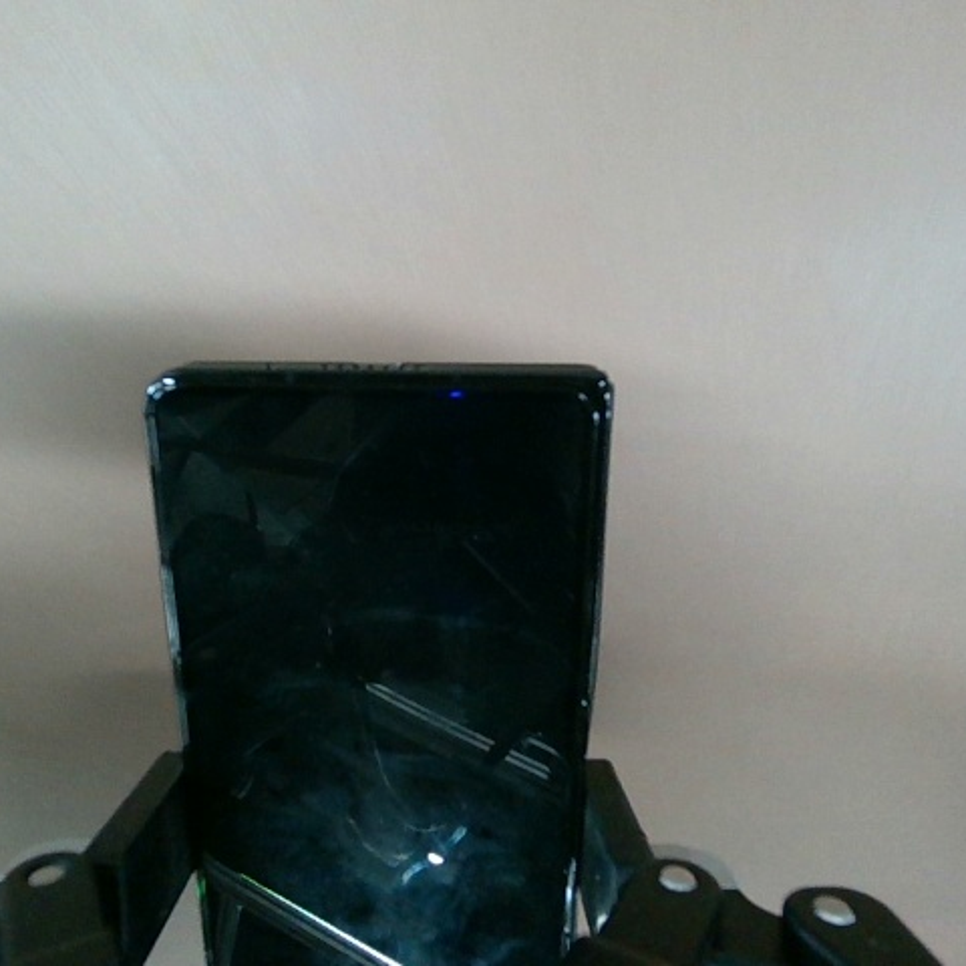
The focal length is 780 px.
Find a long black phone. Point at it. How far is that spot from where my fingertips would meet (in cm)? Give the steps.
Where the fingertips would meet: pixel (386, 786), depth ~ 16.4 cm
Long black phone: pixel (381, 532), depth ~ 12.0 cm
Forward = object depth - fingertip depth = 12.0 - 16.4 = -4.4 cm
Right of the fingertips ~ 0.2 cm
Down from the fingertips ~ -5.6 cm
Total distance = sqrt(forward**2 + right**2 + down**2) = sqrt((-4.4)**2 + 0.2**2 + (-5.6)**2) = 7.1 cm
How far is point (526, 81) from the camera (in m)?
0.18
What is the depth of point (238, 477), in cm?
12.0
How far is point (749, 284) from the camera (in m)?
0.21
